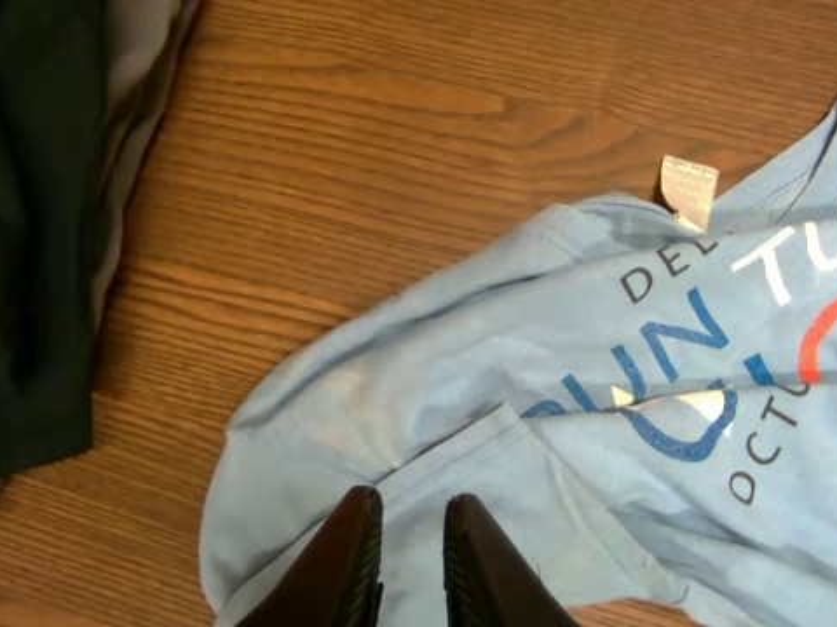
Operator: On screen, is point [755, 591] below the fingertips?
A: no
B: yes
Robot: B
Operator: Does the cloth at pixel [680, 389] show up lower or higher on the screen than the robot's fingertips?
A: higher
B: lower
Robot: A
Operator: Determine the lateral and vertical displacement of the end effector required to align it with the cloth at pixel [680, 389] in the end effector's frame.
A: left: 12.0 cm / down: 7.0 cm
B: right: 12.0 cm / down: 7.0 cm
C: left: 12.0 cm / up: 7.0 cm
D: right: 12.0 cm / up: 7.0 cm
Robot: B
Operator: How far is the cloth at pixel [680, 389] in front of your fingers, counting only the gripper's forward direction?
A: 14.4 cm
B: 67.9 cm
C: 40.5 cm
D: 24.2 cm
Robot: A
